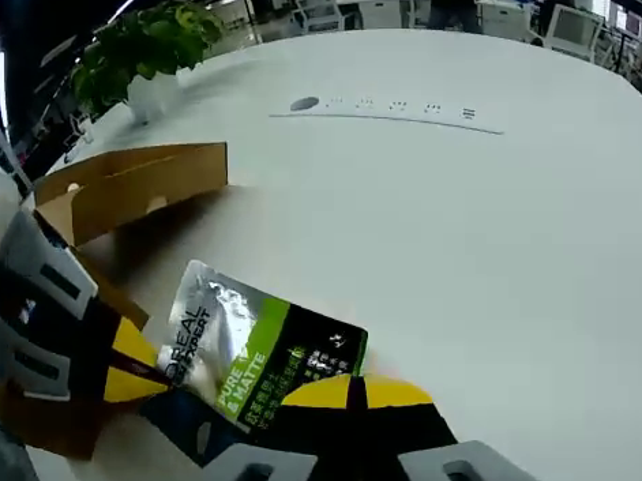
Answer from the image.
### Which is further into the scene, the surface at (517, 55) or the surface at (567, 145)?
The surface at (517, 55)

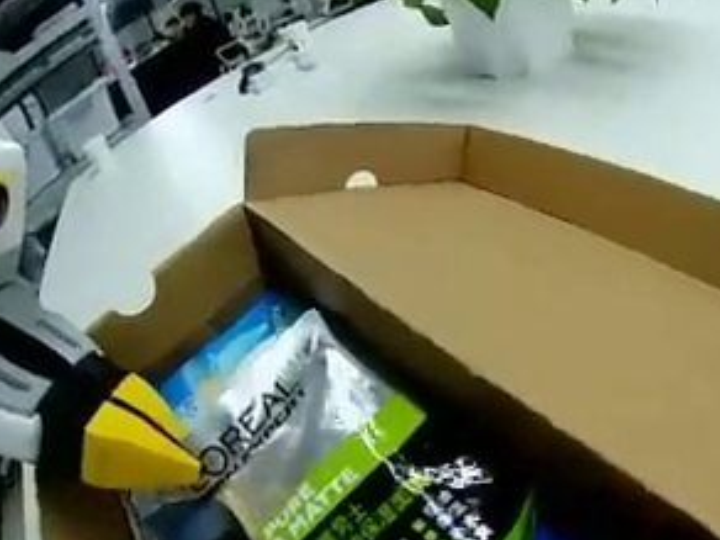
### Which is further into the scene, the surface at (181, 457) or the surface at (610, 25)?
The surface at (610, 25)

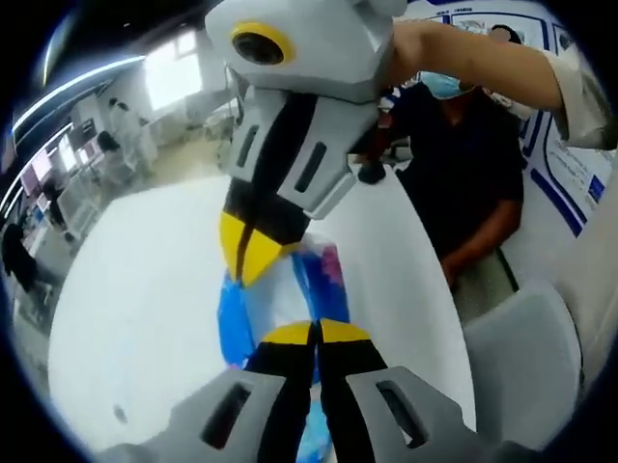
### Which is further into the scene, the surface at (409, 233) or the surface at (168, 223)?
The surface at (168, 223)

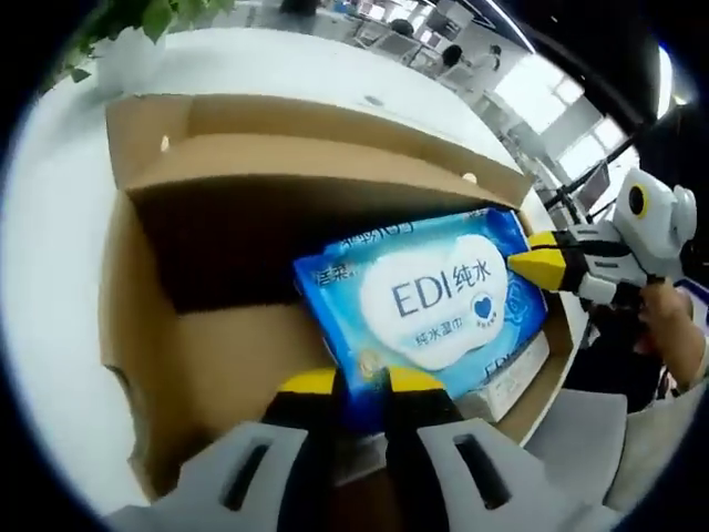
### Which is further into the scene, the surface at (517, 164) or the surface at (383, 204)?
The surface at (517, 164)

